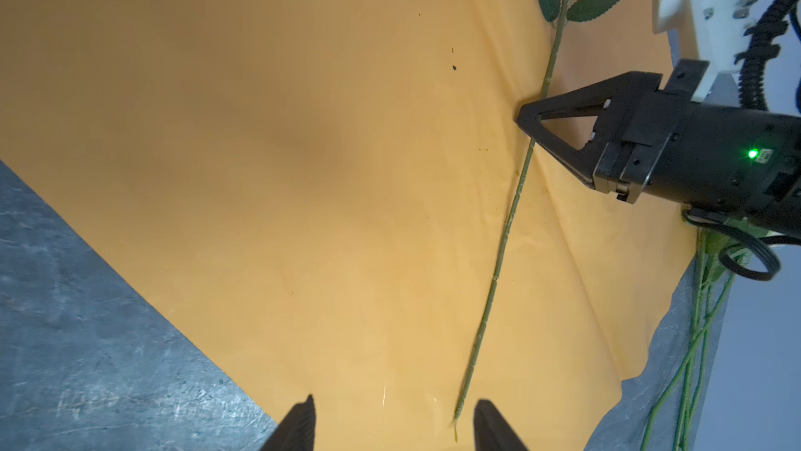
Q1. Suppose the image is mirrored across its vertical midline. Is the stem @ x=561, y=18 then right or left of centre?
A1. left

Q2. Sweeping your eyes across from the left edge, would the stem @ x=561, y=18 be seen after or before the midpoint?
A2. after

